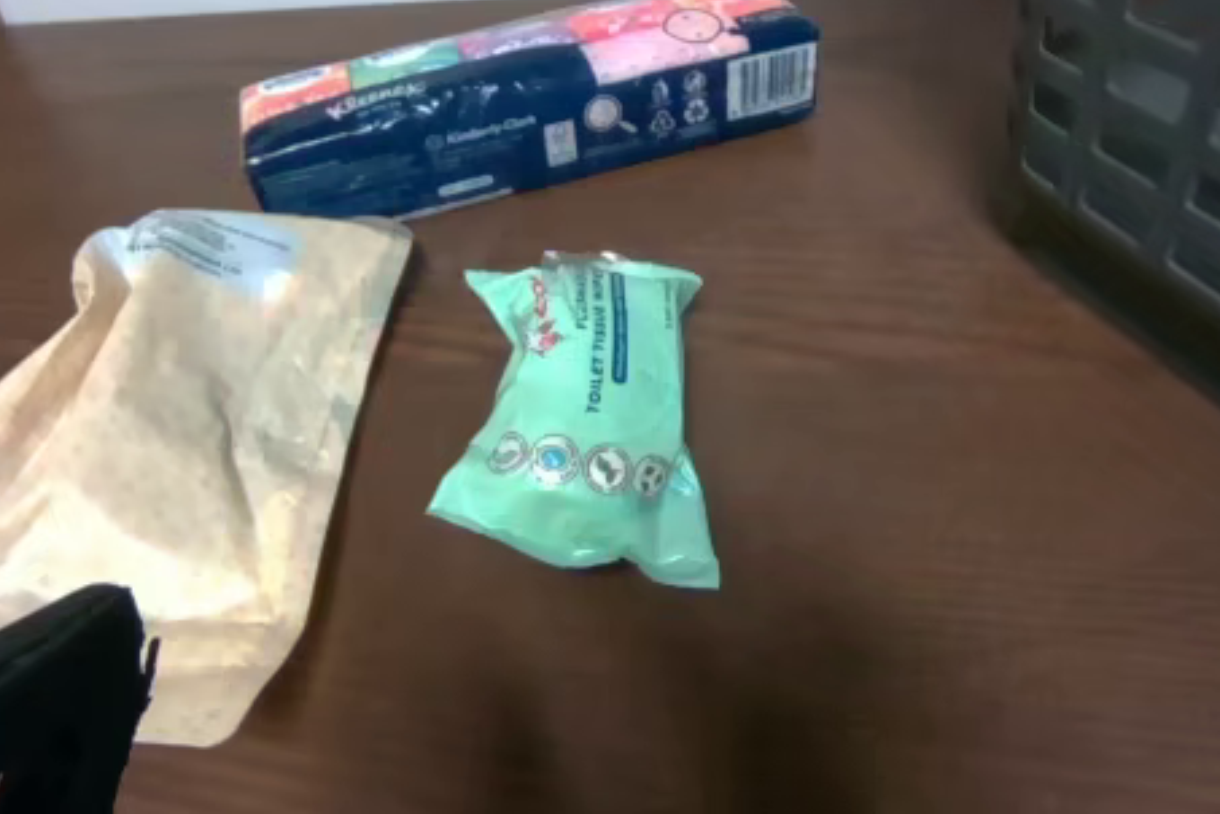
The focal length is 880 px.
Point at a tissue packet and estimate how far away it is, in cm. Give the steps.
Location: (526, 103)
Opposite edges: (245, 168), (818, 39)
Apparent size = √((818 - 245)² + (168 - 39)²) = 587 px
Actual size ≈ 26.6 cm
Distance from the camera = focal length · actual size / apparent size = 880 · 26.6 / 587 = 39.9 cm
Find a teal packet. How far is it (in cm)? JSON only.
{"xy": [569, 486], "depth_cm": 24.7}
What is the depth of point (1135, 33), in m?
0.26
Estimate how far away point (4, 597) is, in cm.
24.9
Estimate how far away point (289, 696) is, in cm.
24.4
